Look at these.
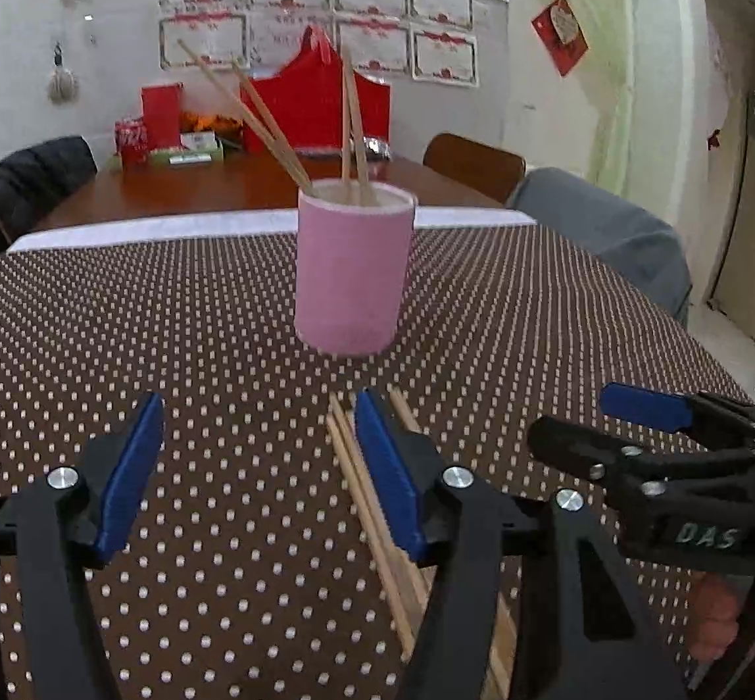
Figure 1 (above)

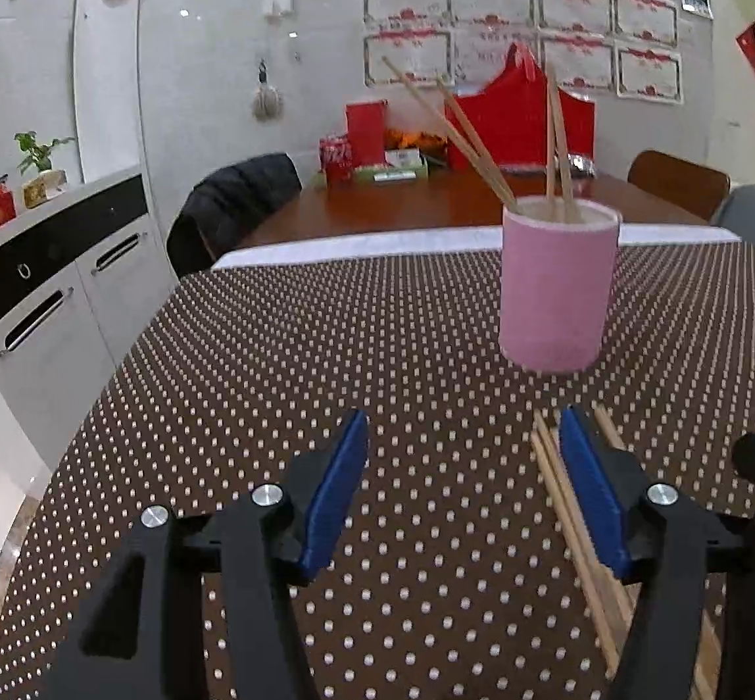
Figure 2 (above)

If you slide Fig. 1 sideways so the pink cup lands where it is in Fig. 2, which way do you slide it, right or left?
right
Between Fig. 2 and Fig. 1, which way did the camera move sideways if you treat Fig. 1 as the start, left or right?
left
